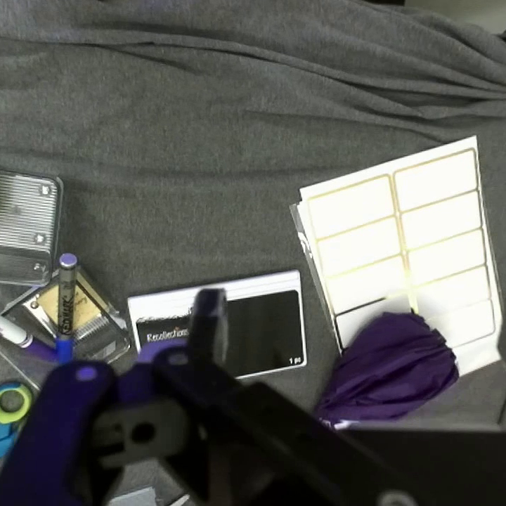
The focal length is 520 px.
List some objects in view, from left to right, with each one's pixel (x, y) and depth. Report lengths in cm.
gray marker: [68, 262]; 44.7 cm
purple cloth pouch: [397, 363]; 59.8 cm

